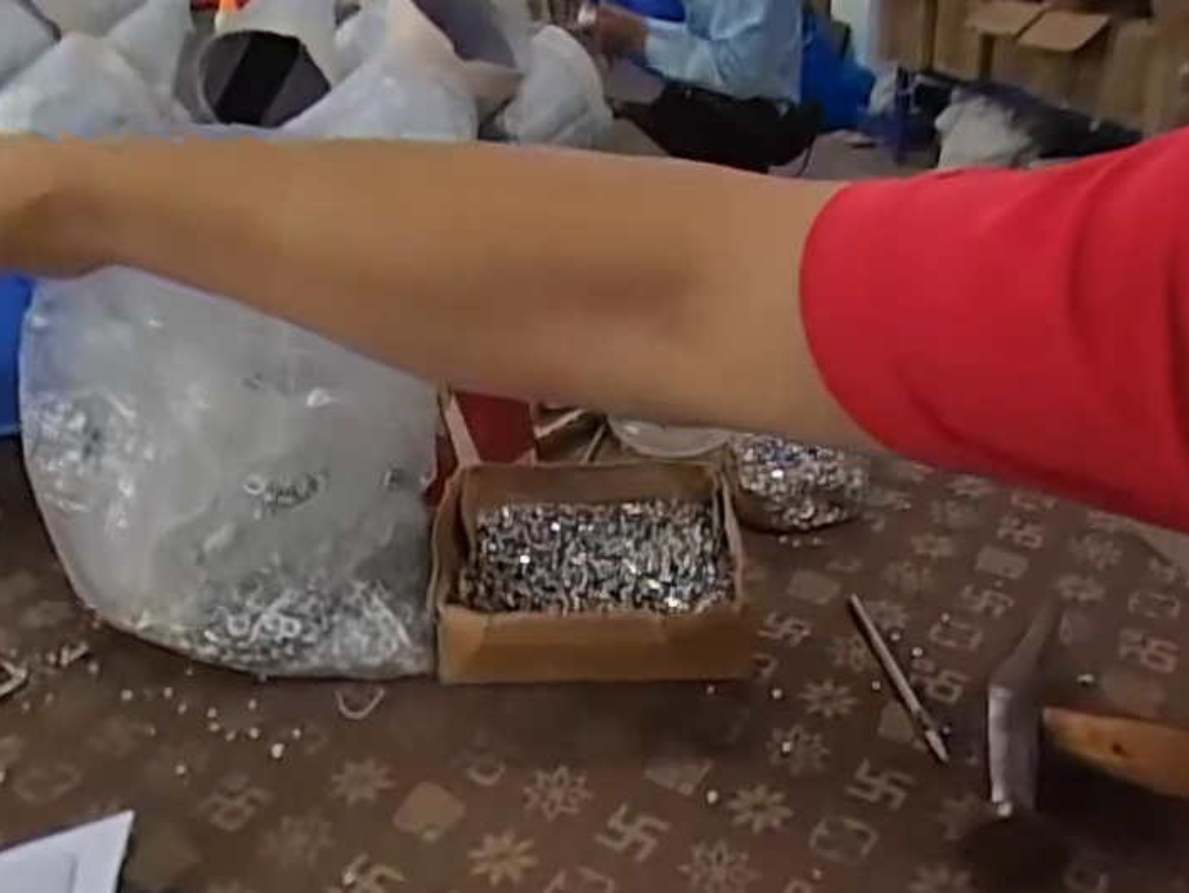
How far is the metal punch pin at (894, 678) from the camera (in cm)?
44.4
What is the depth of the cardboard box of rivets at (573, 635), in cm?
49.6
